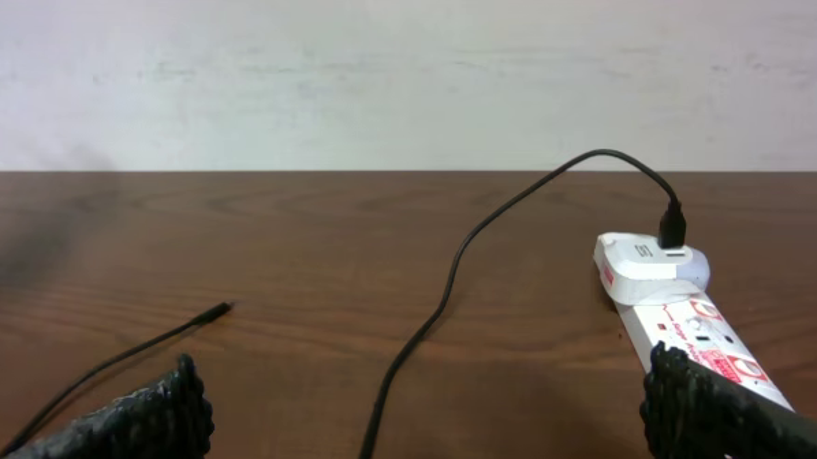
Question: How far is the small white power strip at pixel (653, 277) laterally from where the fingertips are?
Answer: Around 6.5 inches right.

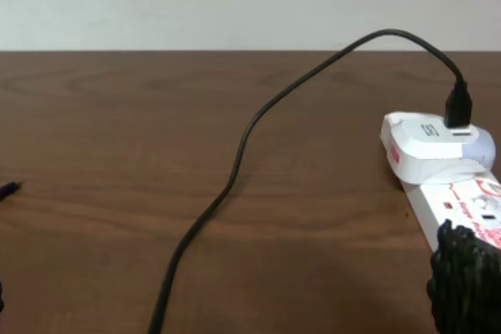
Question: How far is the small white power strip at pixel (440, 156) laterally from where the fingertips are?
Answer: Around 6.5 inches right.

